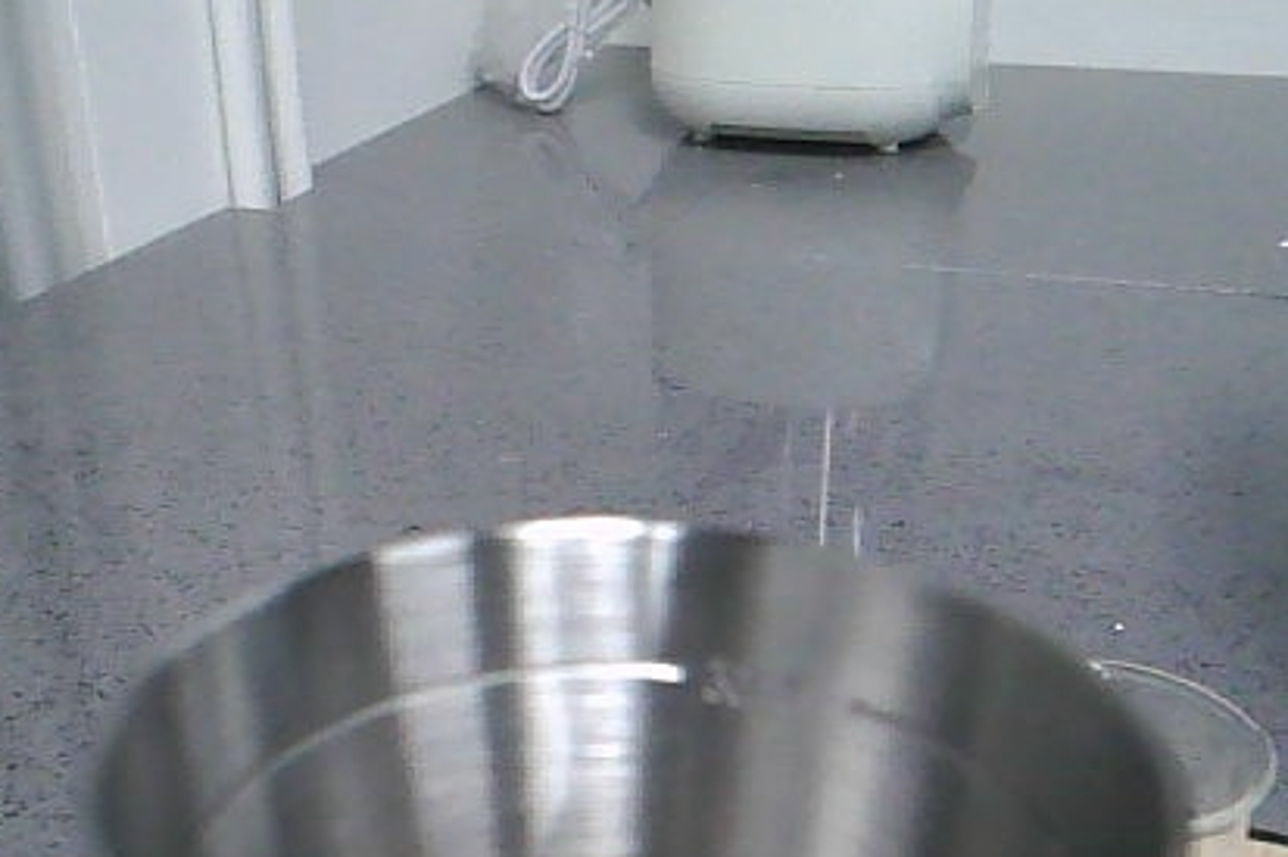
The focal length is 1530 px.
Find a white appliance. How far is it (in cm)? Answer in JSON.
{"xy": [828, 20], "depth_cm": 94.9}
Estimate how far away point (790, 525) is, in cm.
50.7
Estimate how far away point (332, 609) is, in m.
0.114
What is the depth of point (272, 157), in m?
0.872
